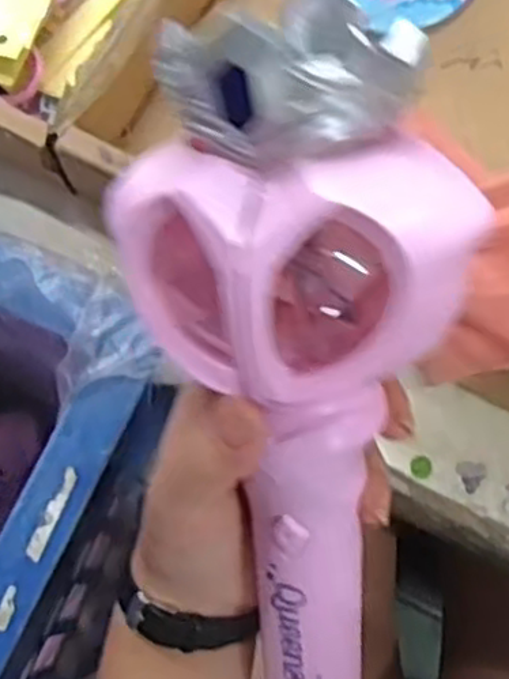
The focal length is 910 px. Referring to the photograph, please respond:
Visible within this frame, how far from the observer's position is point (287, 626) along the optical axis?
1.015 ft

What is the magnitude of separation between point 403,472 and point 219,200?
236 millimetres

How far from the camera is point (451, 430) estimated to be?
1.422ft

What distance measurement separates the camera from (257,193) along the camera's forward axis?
0.758 ft

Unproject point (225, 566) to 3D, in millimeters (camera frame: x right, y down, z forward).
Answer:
(-10, 81, 317)

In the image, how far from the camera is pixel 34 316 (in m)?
0.360

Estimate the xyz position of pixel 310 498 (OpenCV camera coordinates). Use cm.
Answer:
(1.8, 5.1, 28.3)

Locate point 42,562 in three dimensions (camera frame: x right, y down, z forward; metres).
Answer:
(-0.078, 0.084, 0.338)

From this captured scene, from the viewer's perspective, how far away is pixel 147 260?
251 millimetres

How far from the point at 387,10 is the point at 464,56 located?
0.048 m

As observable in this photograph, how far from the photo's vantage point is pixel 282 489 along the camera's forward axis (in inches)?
10.90

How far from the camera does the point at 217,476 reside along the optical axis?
0.264 meters

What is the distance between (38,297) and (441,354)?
155mm

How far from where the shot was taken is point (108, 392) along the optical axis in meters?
0.354

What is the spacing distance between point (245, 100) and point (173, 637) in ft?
0.641

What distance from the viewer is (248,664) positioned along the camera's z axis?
0.347 meters

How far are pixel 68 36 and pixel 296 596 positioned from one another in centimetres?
30.5
